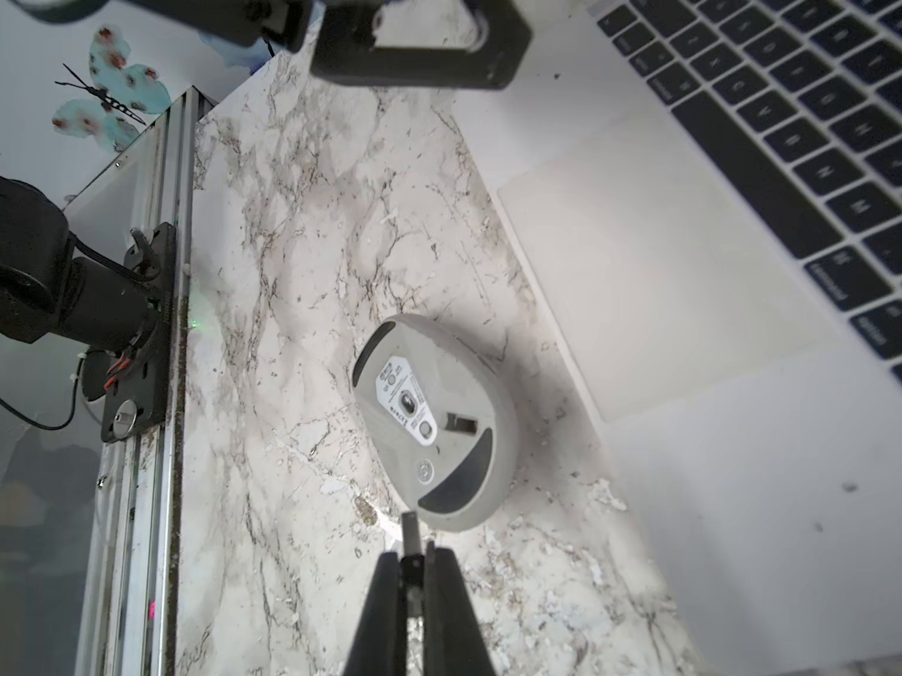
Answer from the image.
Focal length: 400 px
I'm curious how long the mouse is.
Answer:
89 millimetres.
Could you tell me the width of the mouse?
Answer:
61 millimetres.
depth from camera for the mouse
Answer:
159 millimetres.
